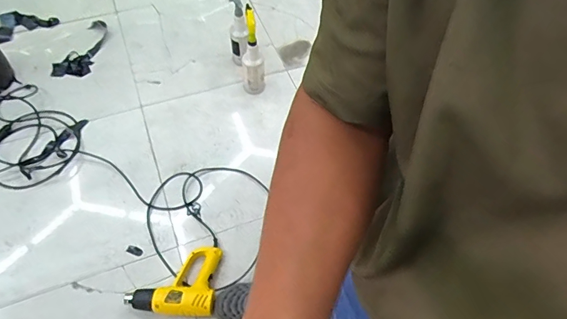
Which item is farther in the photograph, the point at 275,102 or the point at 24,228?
the point at 275,102

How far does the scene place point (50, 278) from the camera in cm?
126.4

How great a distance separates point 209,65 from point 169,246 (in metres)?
0.798

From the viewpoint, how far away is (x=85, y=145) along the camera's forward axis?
5.035 ft

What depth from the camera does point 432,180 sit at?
259mm

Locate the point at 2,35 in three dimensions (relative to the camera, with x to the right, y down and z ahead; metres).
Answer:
(-1.338, -0.590, 2.006)

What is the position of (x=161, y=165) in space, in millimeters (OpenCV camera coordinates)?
(-446, 23, 1529)

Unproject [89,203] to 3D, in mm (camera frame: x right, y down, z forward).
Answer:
(-663, 149, 1435)

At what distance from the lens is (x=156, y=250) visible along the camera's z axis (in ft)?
4.409

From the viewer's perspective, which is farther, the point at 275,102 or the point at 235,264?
the point at 275,102

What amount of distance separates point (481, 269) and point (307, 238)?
12.0cm

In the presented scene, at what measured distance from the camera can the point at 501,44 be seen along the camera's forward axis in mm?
192

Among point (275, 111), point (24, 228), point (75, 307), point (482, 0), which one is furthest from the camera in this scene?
point (275, 111)

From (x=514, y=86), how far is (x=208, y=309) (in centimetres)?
111.9

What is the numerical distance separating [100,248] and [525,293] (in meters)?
1.339

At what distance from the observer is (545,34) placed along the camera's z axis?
181mm

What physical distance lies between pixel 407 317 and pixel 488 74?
0.712 feet

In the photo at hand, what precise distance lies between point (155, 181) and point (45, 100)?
59.3 centimetres

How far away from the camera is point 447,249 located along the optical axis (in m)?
0.301

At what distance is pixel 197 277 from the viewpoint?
1.256 metres

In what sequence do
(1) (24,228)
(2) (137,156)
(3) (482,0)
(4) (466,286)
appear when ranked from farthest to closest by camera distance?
1. (2) (137,156)
2. (1) (24,228)
3. (4) (466,286)
4. (3) (482,0)

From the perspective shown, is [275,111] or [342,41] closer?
[342,41]

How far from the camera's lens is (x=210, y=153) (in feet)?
5.033
